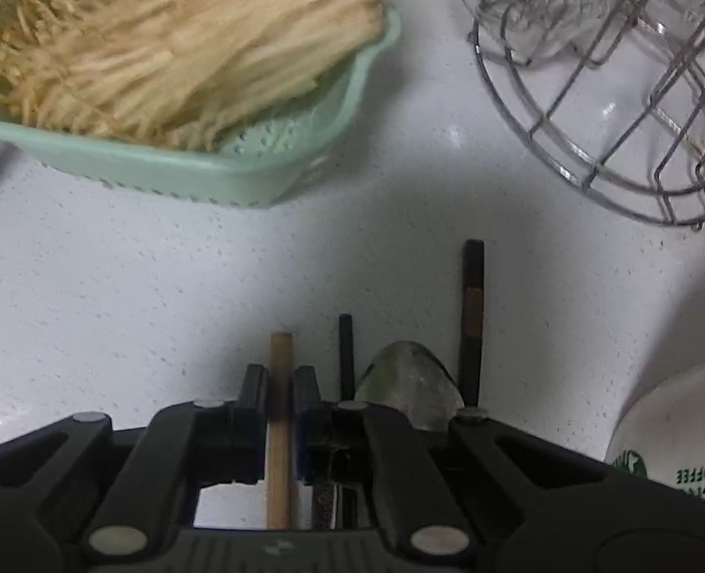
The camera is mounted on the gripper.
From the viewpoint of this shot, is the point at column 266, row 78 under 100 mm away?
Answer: No
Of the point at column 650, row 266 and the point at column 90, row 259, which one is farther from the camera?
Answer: The point at column 650, row 266
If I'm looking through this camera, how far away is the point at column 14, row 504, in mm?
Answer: 58 mm
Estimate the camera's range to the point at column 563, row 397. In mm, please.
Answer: 193 mm
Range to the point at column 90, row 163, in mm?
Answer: 150 mm
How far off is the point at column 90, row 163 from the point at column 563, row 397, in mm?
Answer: 183 mm
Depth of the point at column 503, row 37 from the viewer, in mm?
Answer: 241 mm
